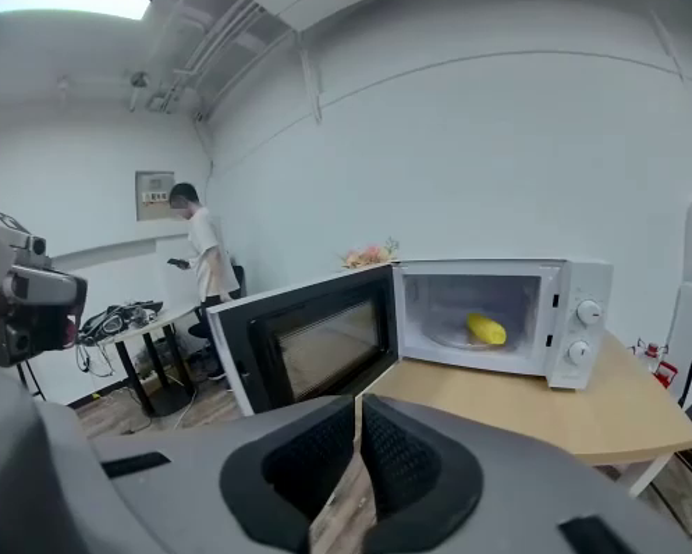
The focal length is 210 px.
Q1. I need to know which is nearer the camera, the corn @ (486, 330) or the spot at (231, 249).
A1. It's the corn @ (486, 330).

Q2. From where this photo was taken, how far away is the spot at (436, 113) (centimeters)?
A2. The camera is 98.6 cm from the spot at (436, 113).

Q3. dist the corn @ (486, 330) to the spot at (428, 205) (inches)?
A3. I'd say 35.8 in.

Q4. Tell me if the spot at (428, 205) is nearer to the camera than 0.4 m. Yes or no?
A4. no

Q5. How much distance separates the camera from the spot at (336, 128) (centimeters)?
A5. Around 132.8 cm.

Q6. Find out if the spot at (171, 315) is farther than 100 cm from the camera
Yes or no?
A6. yes

